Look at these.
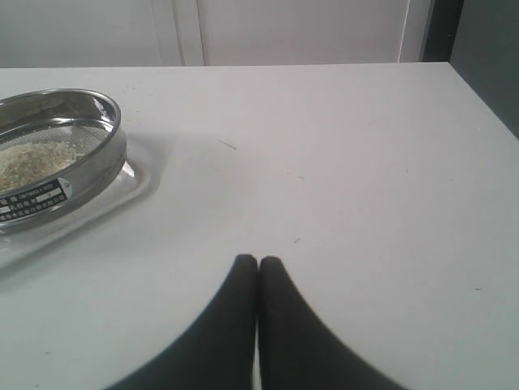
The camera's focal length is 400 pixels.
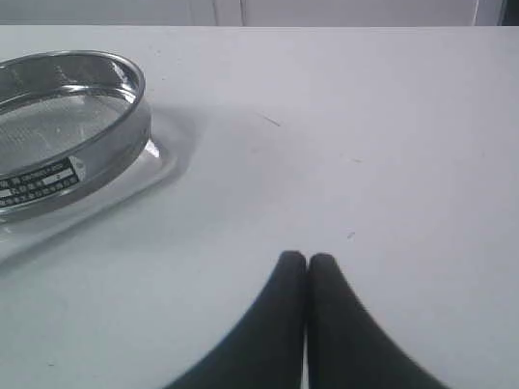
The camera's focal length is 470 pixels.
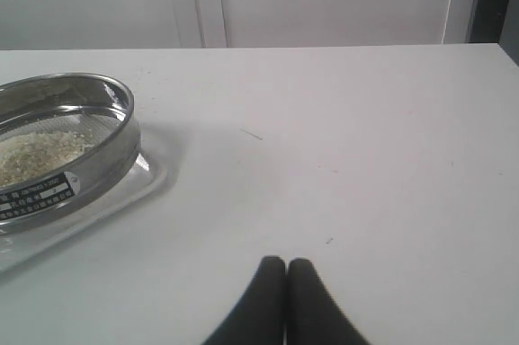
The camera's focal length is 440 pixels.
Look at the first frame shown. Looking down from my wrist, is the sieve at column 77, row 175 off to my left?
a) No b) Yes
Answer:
b)
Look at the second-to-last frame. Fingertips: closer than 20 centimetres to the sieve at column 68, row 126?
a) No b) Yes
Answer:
a)
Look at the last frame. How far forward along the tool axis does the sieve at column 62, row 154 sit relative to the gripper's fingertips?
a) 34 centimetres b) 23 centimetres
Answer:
a)
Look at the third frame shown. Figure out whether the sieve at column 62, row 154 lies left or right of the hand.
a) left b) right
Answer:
a)
